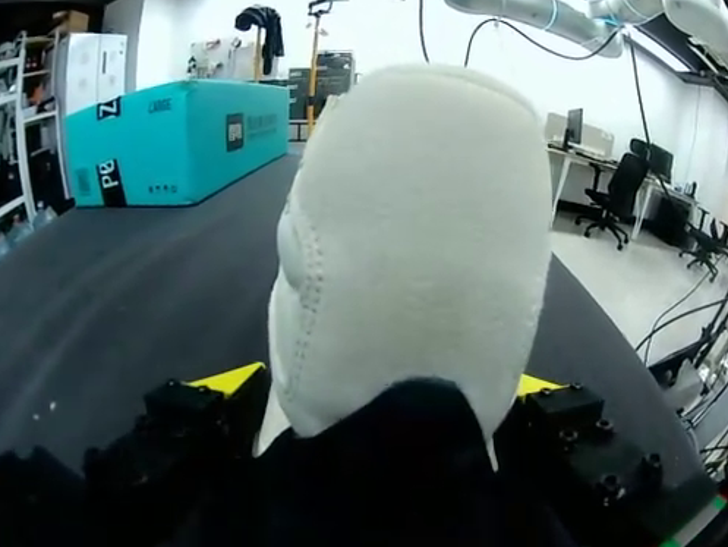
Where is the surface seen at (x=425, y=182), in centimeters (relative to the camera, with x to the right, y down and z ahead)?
(1.2, -1.8, 5.8)

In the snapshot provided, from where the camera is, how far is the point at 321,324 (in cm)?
6.5

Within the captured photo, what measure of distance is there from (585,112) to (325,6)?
119.06 inches

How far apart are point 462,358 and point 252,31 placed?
3.478 meters

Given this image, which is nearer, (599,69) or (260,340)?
(260,340)

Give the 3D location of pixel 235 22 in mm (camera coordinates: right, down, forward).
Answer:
(-1062, -1974, 1689)

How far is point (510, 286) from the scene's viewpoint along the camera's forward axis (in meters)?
0.060

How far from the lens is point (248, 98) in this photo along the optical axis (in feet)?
1.367

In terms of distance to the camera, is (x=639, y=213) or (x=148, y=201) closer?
(x=148, y=201)

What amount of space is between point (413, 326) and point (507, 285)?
0.071 ft

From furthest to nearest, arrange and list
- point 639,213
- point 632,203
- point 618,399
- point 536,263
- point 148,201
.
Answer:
1. point 639,213
2. point 632,203
3. point 148,201
4. point 618,399
5. point 536,263

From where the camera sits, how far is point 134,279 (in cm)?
19.3

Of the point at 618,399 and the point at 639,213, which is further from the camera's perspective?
the point at 639,213

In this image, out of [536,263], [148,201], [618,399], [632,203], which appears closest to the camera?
[536,263]

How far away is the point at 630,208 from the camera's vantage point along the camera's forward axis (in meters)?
2.152

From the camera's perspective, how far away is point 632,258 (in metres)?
2.119

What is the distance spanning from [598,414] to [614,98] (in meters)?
4.351

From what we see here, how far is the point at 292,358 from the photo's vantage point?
6.9cm

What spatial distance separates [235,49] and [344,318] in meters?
3.502

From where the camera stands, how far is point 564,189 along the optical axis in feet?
9.934

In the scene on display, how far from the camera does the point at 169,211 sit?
12.52 inches

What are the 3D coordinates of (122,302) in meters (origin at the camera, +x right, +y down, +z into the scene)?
(-0.170, 0.023, 0.168)

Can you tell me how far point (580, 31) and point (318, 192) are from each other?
82.5 centimetres
